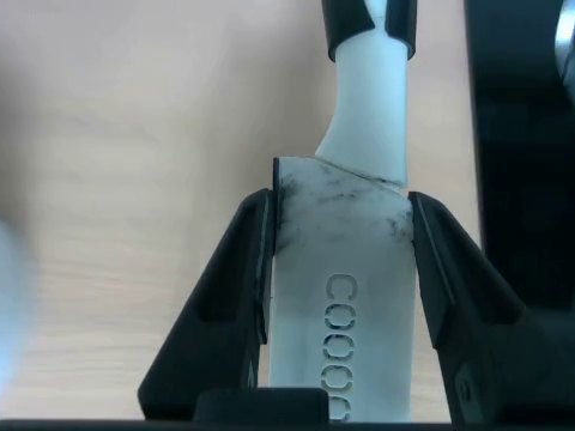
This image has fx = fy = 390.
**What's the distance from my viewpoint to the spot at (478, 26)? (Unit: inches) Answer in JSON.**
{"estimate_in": 13.6}

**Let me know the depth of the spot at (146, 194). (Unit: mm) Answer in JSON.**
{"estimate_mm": 309}

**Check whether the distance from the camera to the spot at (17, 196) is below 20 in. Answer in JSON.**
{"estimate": true}

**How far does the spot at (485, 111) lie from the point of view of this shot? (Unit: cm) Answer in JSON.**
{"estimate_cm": 31.0}

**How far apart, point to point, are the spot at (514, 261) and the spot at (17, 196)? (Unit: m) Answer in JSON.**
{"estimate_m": 0.376}

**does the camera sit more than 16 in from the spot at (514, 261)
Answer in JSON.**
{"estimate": false}

